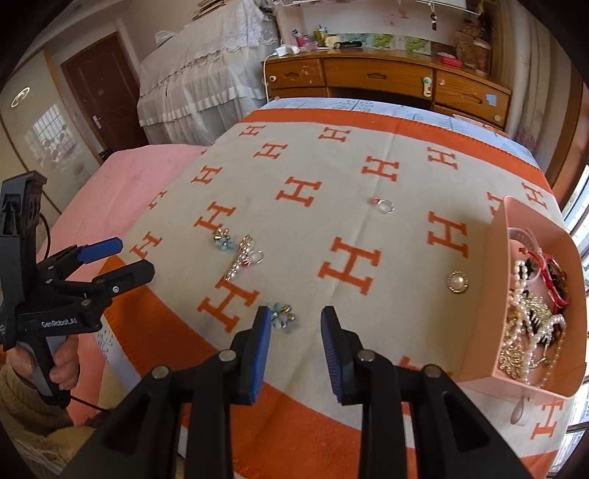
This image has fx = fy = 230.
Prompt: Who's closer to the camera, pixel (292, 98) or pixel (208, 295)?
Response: Pixel (208, 295).

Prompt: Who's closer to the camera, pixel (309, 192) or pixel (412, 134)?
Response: Pixel (309, 192).

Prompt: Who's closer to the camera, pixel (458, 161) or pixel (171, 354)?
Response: Pixel (171, 354).

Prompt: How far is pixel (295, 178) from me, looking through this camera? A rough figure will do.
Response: 27 cm.

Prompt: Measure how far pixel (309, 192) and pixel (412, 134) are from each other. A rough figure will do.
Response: 22 cm.

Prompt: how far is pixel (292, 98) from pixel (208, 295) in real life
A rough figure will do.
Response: 53 cm.

